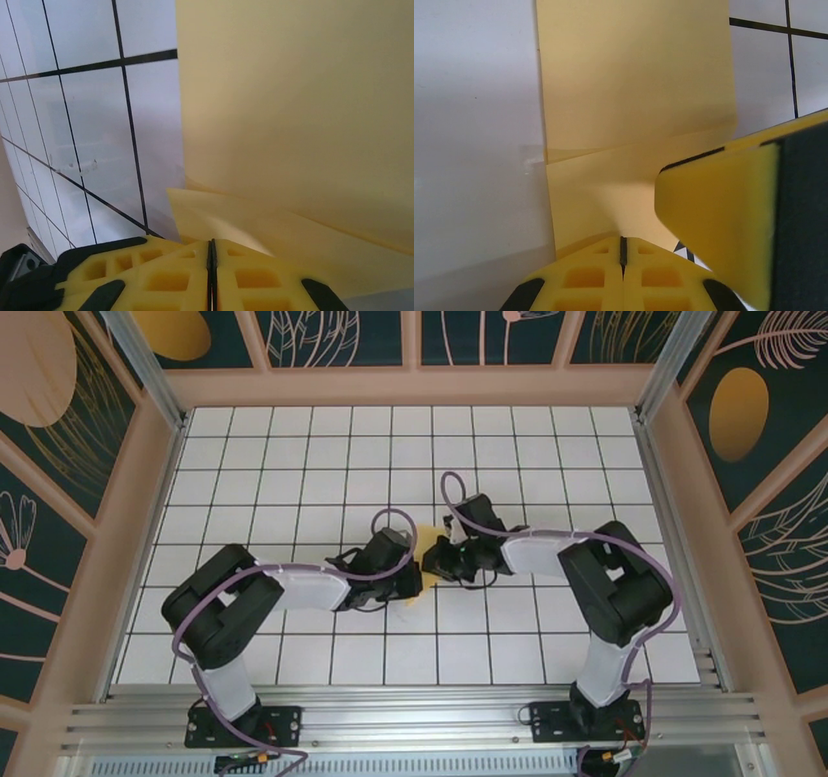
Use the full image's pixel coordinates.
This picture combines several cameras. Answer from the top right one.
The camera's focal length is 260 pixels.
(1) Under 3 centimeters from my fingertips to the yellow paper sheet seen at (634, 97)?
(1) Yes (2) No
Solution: 2
